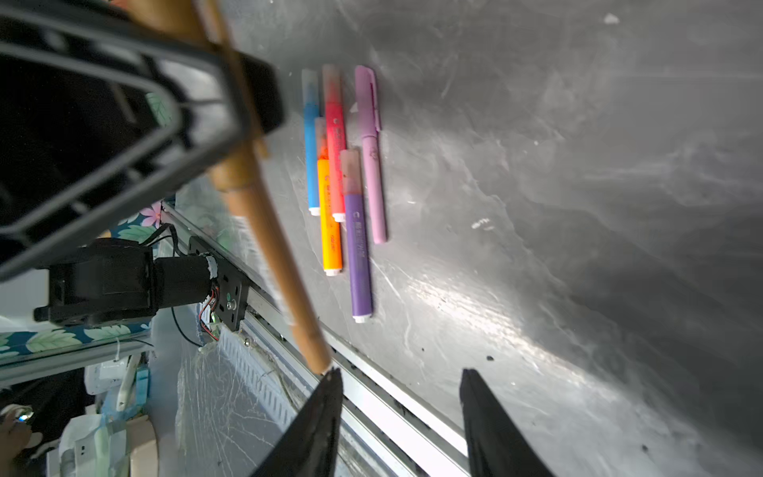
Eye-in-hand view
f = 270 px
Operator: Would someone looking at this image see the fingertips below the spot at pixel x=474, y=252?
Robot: yes
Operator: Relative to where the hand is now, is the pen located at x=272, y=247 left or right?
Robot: left
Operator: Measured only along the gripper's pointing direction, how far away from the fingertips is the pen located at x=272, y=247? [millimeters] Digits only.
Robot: 10
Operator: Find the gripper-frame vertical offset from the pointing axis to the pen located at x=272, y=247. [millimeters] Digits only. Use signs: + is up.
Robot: 46
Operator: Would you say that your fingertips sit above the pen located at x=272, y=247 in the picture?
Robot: no
